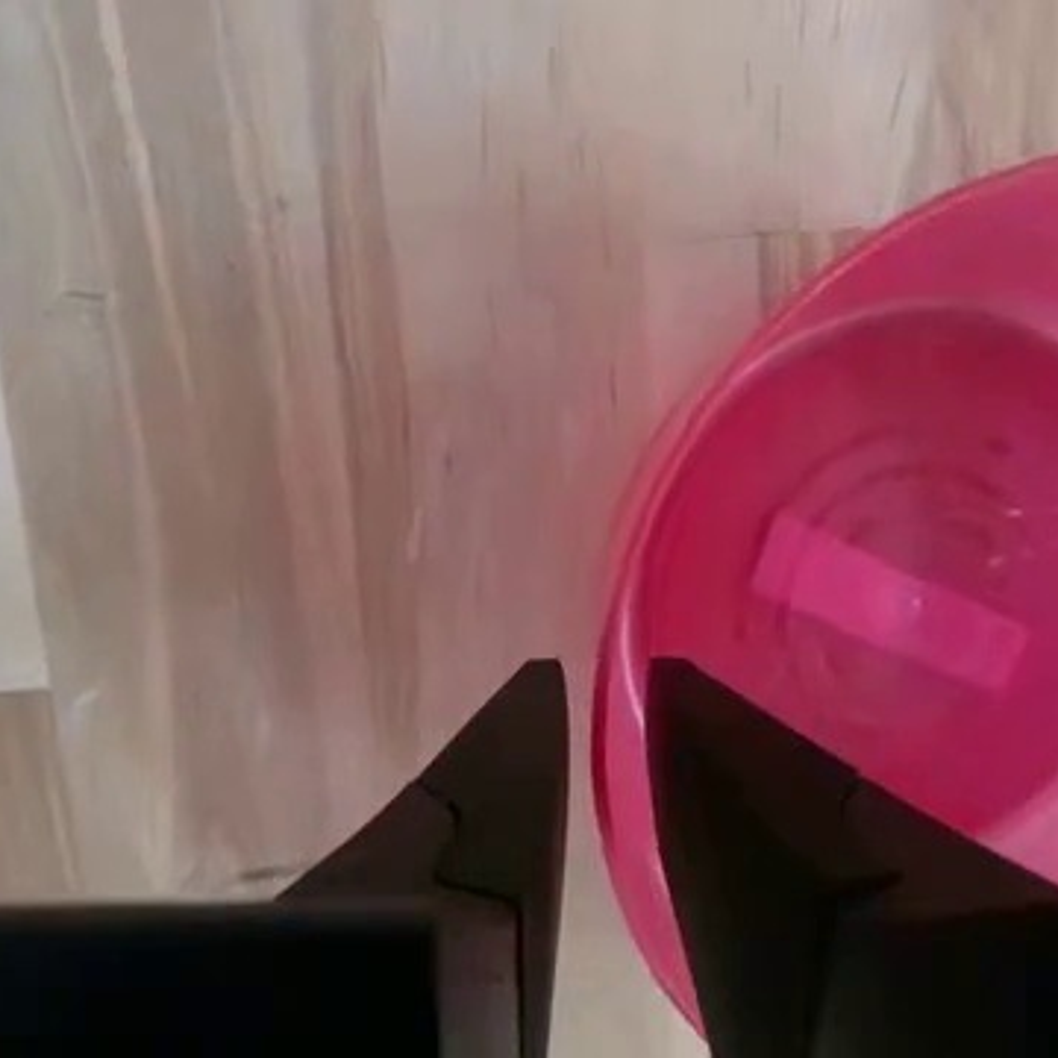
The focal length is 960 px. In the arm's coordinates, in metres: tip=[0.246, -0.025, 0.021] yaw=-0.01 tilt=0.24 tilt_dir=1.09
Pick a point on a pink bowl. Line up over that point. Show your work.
Pink bowl: pixel (1041, 518)
Spot straight below the gripper: (563, 624)
Gap right in the picture ≈ 0.073 m
Gap up in the picture ≈ 0.016 m
Picture right, in the arm's axes = (cos(yaw), sin(yaw)) = (cos(-0.01), sin(-0.01)) = (1.000, -0.010)
Picture up, in the arm's axes = (-sin(yaw), cos(yaw)) = (0.010, 1.000)
Move = gap right · picture right + gap up · picture up = 0.073 · (1.000, -0.010) + 0.016 · (0.010, 1.000) = (0.073, 0.015) m
New position = tip + move = (0.246, -0.025) + (0.073, 0.015) = (0.319, -0.010) m
Length of the move = √(0.073² + 0.015²) = 0.075 m
Already lined up (within 0.02 m)? 0.075 ≥ 0.02, so no
